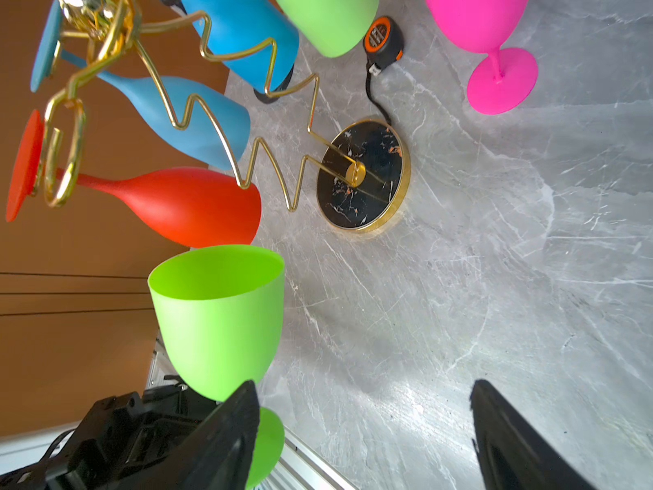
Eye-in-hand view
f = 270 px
Hey, is the tape measure at pixel x=383, y=41 within 20 cm of your fingertips right now?
=> no
